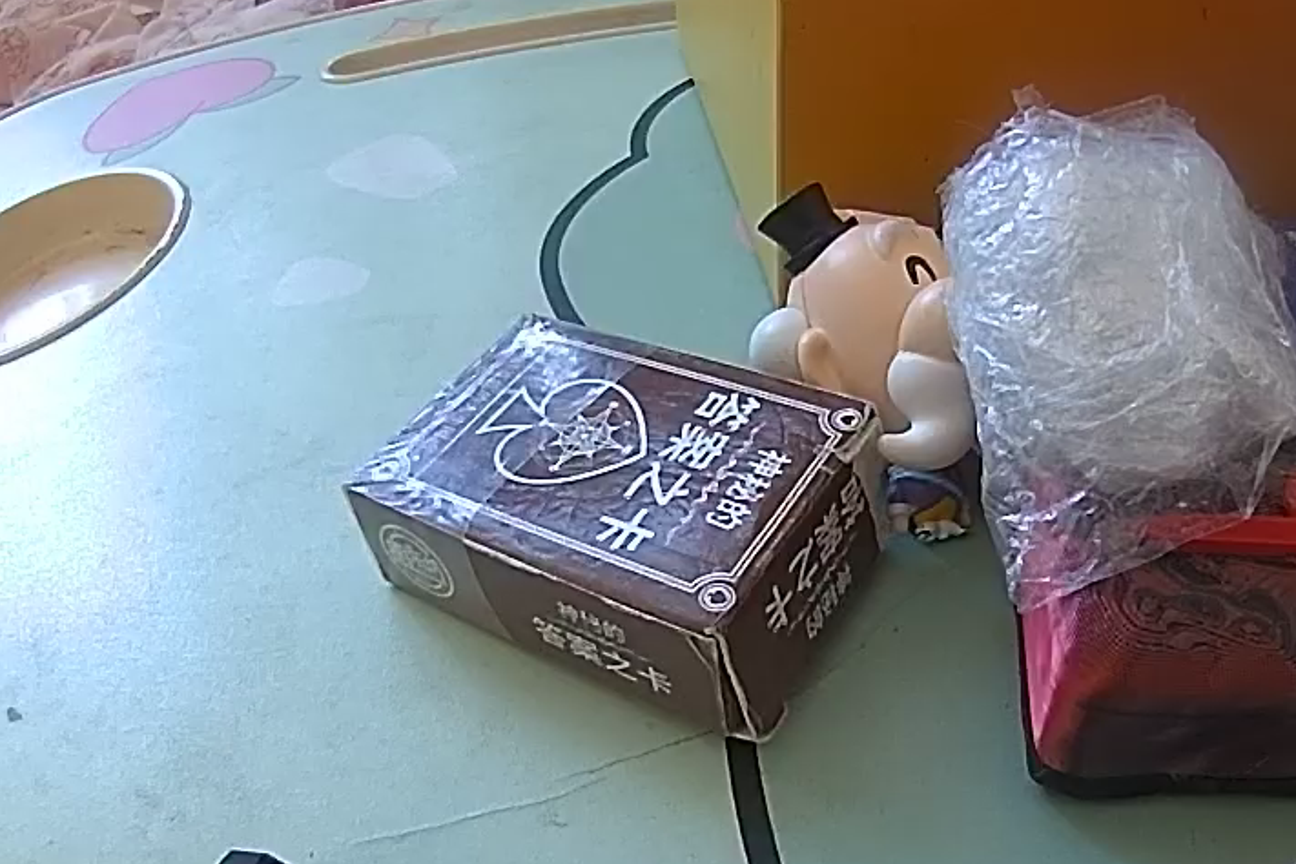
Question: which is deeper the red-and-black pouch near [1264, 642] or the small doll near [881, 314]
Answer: I'd go with the small doll.

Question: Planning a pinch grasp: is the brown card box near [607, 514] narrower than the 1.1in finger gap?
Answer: No.

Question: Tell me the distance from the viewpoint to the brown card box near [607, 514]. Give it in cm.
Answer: I'd say 12.8cm.

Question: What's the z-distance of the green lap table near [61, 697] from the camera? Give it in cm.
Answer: It's roughly 13.0cm from the lens.

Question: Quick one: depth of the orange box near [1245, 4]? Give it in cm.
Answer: Looks like 15.6cm.

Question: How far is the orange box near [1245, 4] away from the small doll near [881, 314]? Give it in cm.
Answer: Best guess: 8.7cm.

